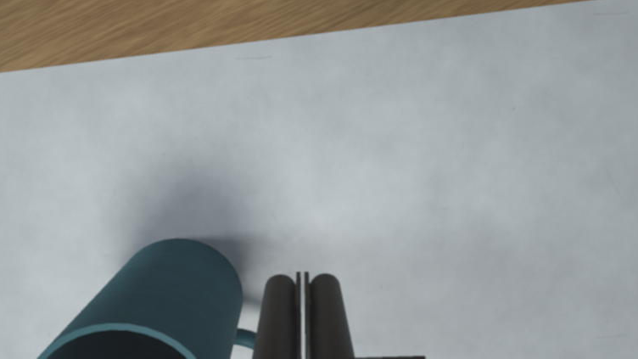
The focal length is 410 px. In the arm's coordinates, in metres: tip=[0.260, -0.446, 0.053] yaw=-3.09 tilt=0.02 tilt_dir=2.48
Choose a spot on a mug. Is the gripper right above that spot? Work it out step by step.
Mug: at (162, 305)
Spot straight below the gripper: (297, 182)
Gap right in the image ~ -0.064 m
Gap up in the image ~ -0.039 m
Image right, in the arm's axes = (cos(yaw), sin(yaw)) = (cos(-3.09), sin(-3.09)) = (-0.999, -0.052)
Image up, in the arm's axes = (-sin(yaw), cos(yaw)) = (0.052, -0.999)
Move = gap right * image right + gap up * image up = -0.064 * (-0.999, -0.052) + (-0.039) * (0.052, -0.999) = (0.062, 0.042) m
Target = tip + move = (0.260, -0.446) + (0.062, 0.042) = (0.322, -0.404) m
Length of the move = sqrt(0.062**2 + 0.042**2) = 0.075 m
Lined up (within 0.02 m)? 0.075 >= 0.02, so no
